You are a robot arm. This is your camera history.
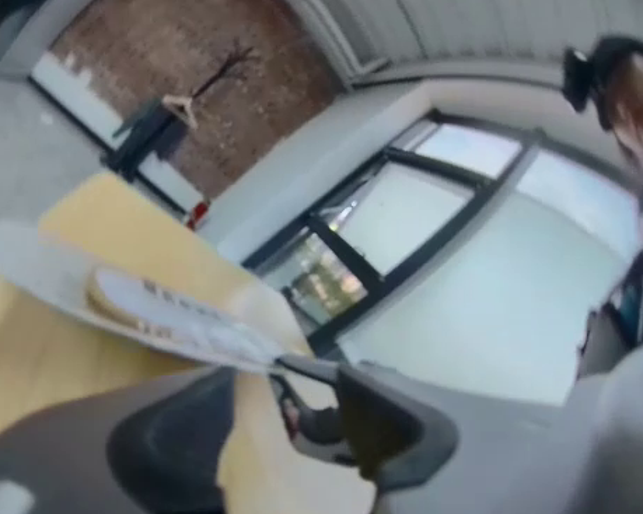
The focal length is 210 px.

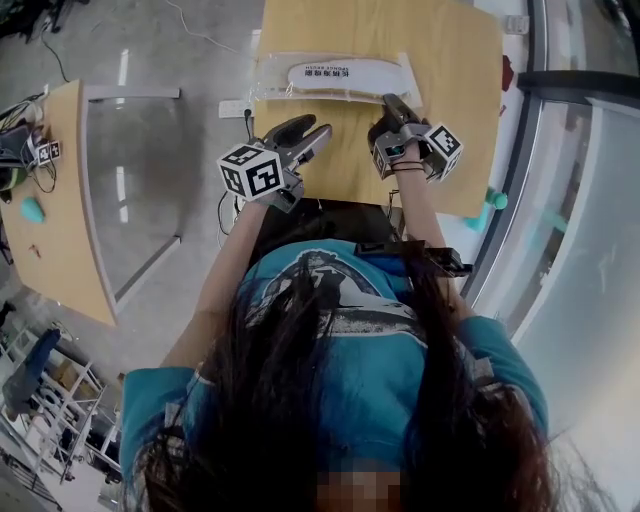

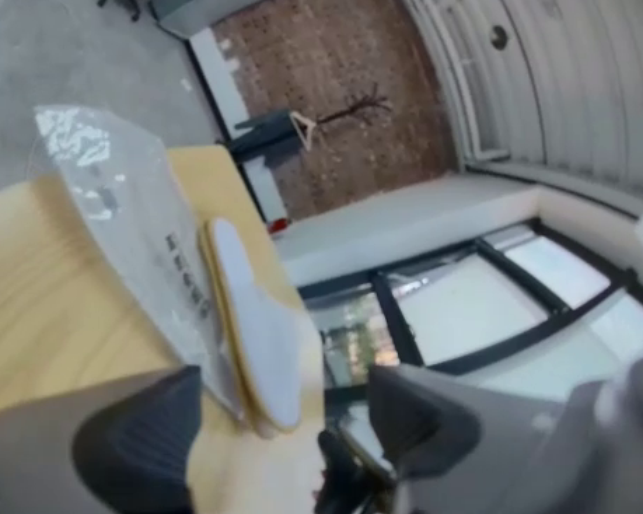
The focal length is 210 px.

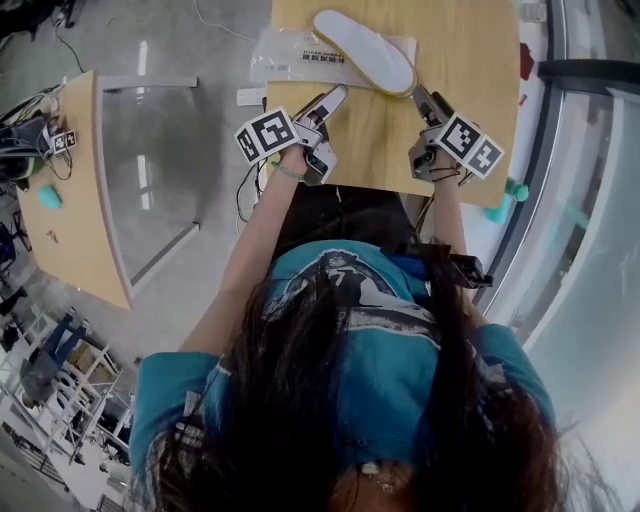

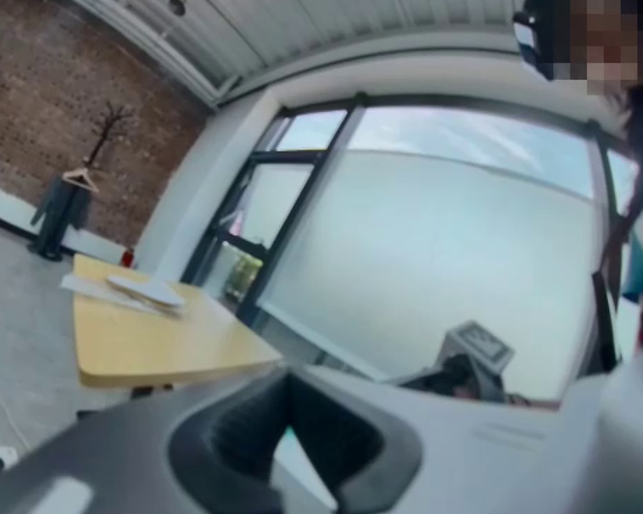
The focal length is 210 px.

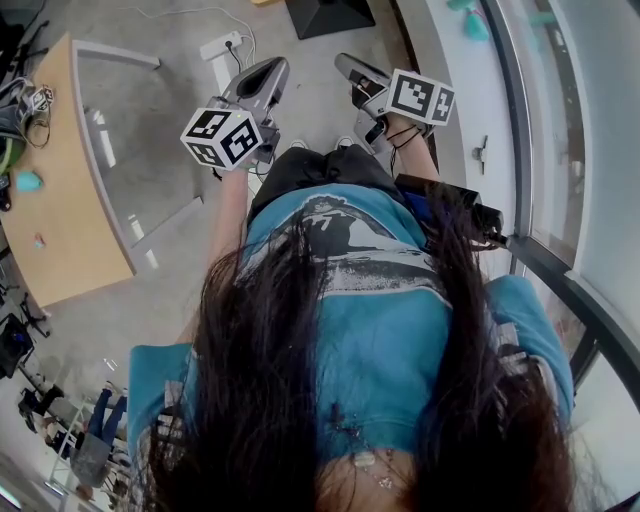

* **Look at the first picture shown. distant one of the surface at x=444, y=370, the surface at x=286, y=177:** the surface at x=286, y=177
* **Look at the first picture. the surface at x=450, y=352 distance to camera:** 0.82 metres
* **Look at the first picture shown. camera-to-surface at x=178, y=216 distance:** 2.18 metres
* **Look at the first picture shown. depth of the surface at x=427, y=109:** 1.76 metres
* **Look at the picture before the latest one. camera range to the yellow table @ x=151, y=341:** 0.39 metres
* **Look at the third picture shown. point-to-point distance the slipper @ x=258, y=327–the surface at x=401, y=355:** 1.02 metres
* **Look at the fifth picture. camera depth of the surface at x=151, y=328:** 0.43 metres
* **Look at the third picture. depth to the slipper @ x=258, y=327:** 0.24 metres
